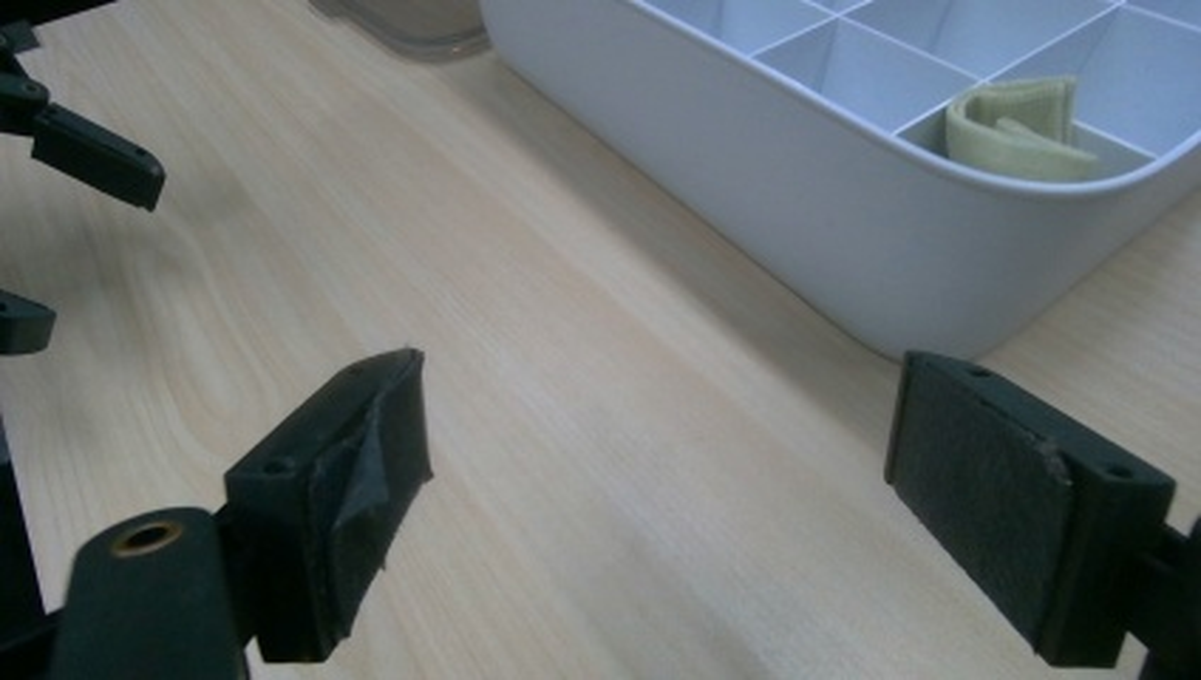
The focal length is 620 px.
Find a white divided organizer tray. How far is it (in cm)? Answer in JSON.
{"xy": [769, 100], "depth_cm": 17.3}
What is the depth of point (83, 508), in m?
0.188
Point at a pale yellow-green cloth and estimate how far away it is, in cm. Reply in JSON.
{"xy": [1012, 137], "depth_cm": 17.3}
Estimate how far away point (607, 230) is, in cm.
24.9
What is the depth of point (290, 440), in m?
0.070
